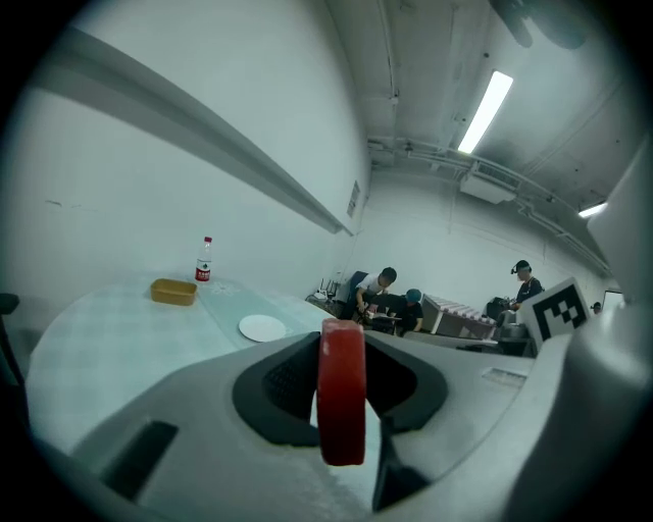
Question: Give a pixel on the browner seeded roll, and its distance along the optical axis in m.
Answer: Browner seeded roll not visible.

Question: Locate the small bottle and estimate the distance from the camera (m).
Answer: (203, 259), 0.56 m

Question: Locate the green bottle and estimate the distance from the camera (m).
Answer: Not found.

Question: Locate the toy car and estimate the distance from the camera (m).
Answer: Not in this picture.

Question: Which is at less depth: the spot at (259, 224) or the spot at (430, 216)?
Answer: spot at (259, 224)

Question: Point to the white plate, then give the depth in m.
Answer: (262, 326), 0.48 m

